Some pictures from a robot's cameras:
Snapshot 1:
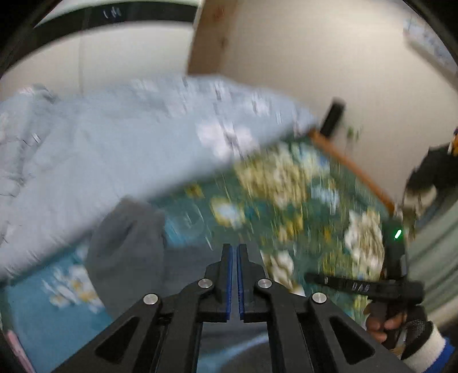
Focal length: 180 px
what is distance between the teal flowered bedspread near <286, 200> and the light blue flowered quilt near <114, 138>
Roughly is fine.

607 millimeters.

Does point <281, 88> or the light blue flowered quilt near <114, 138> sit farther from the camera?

Point <281, 88>.

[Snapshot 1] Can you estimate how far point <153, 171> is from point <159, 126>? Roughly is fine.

253 millimeters.

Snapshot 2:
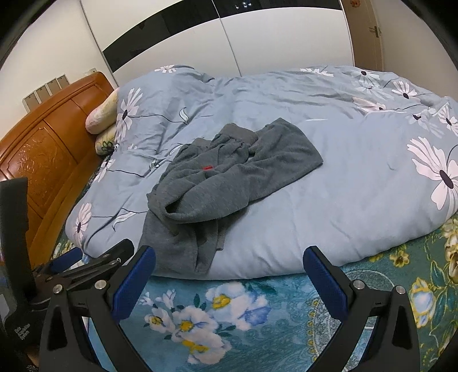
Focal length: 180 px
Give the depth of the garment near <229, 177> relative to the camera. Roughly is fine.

276 millimeters.

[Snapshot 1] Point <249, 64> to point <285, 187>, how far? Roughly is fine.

2288 millimeters.

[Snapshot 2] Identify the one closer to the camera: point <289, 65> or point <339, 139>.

Point <339, 139>.

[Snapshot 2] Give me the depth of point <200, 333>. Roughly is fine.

214 millimeters.

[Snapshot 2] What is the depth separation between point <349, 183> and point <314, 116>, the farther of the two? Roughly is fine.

177 millimeters.

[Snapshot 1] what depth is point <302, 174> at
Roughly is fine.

630 millimeters.

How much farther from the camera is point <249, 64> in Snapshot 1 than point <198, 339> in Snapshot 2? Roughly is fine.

1675 millimeters.

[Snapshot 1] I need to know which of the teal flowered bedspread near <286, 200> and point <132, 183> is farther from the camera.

The teal flowered bedspread near <286, 200>.

